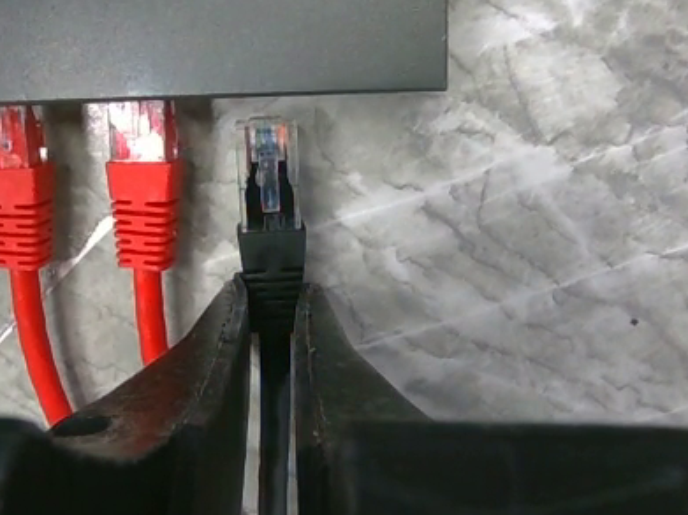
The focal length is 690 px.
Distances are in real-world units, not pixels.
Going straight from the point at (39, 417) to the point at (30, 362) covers 2.3 cm.
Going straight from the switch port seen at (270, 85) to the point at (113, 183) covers 3.8 cm.
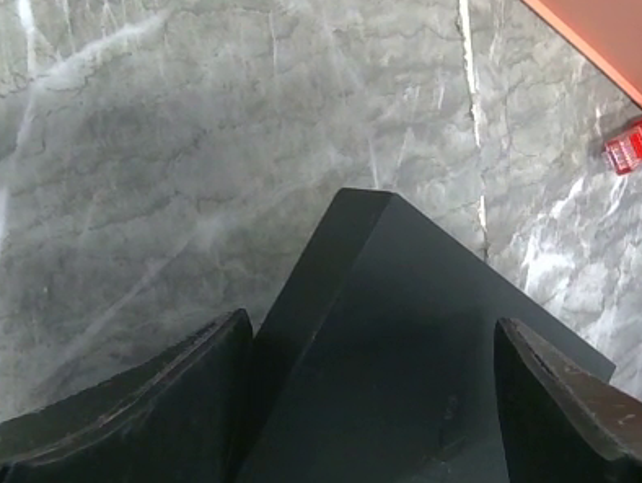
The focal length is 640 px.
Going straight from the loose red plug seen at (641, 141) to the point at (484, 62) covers 5.9 cm.
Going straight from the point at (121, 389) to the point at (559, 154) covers 15.4 cm.
